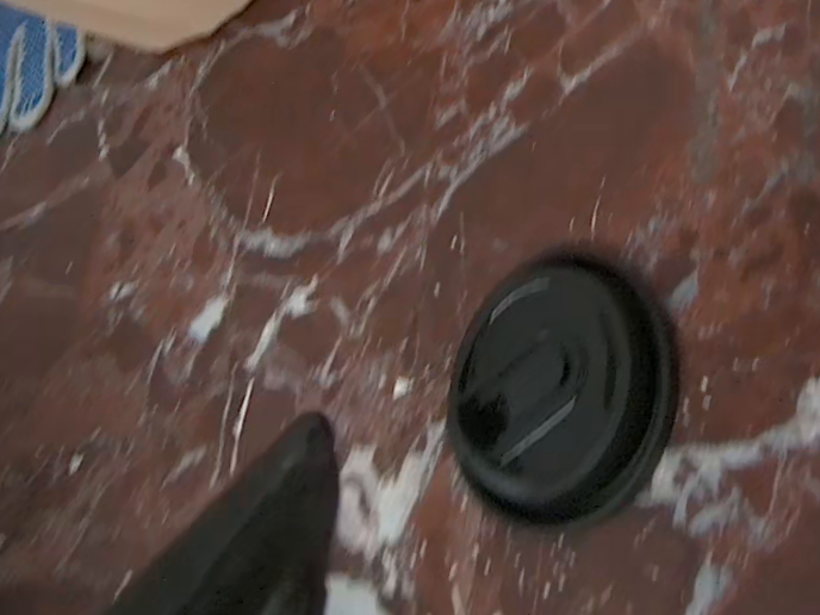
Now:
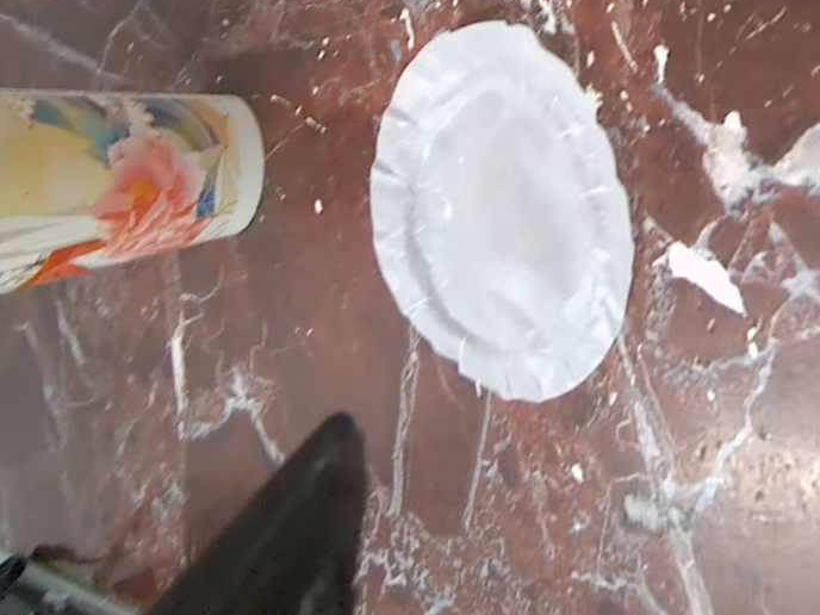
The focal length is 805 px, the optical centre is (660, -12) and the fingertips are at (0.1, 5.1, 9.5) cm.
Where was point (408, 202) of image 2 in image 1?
out of view
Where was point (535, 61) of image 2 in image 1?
out of view
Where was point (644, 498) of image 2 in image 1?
out of view
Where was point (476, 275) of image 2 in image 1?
out of view
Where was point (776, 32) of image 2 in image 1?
[602, 613]
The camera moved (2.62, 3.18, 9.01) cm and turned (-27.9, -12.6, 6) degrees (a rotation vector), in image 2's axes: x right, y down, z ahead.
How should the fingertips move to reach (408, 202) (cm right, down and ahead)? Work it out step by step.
Same point in image 1: out of view, so can't triangulate
Depth by eye: about 29.4 cm
Right of the camera: about -9.2 cm
Down from the camera: about 7.3 cm
Offset = (right, down, depth) - fingertips = (-9.2, 7.3, 29.4) - (0.1, 5.1, 9.5) = (-9.3, 2.2, 19.9) cm
Is that point where the fingertips would close? no
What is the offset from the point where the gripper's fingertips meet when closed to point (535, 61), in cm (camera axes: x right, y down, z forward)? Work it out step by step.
Same point in image 1: out of view, so can't triangulate
Depth by eye: about 26.1 cm
Right of the camera: about -4.0 cm
Down from the camera: about 2.2 cm
Offset = (right, down, depth) - fingertips = (-4.0, 2.2, 26.1) - (0.1, 5.1, 9.5) = (-4.1, -2.9, 16.6) cm
Is that point where the fingertips would close? no
